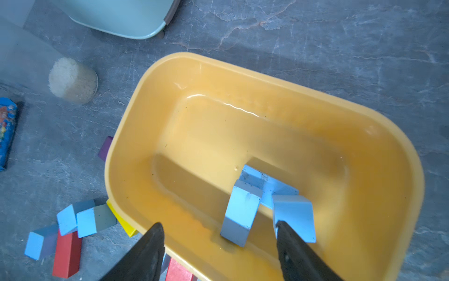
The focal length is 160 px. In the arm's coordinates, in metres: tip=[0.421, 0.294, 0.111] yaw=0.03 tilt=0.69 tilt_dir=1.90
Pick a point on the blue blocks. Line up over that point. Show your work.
Blue blocks: at (239, 214)
Going straight down, the gripper lands at: (235, 206)
Gap right in the image ≈ 0.003 m
Gap up in the image ≈ -0.007 m
Image right, in the arm's axes = (cos(yaw), sin(yaw)) = (cos(0.03), sin(0.03)) = (1.000, 0.030)
Image up, in the arm's axes = (-sin(yaw), cos(yaw)) = (-0.030, 1.000)
Move = gap right * image right + gap up * image up = 0.003 * (1.000, 0.030) + (-0.007) * (-0.030, 1.000) = (0.003, -0.007) m
New position = tip + move = (0.421, 0.294) + (0.003, -0.007) = (0.424, 0.287) m
Distance to move = sqrt(0.003^2 + (-0.007)^2) = 0.008 m
Lined up already (within 0.02 m)? 0.008 < 0.02, so yes
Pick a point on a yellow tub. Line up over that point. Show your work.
Yellow tub: at (194, 63)
Going straight down, the gripper lands at: (235, 206)
Gap right in the image ≈ -0.036 m
Gap up in the image ≈ 0.132 m
Image right, in the arm's axes = (cos(yaw), sin(yaw)) = (cos(0.03), sin(0.03)) = (1.000, 0.030)
Image up, in the arm's axes = (-sin(yaw), cos(yaw)) = (-0.030, 1.000)
Move = gap right * image right + gap up * image up = -0.036 * (1.000, 0.030) + 0.132 * (-0.030, 1.000) = (-0.040, 0.131) m
New position = tip + move = (0.421, 0.294) + (-0.040, 0.131) = (0.381, 0.425) m
Distance to move = sqrt((-0.040)^2 + 0.131^2) = 0.137 m
Lined up already (within 0.02 m)? 0.137 >= 0.02, so no
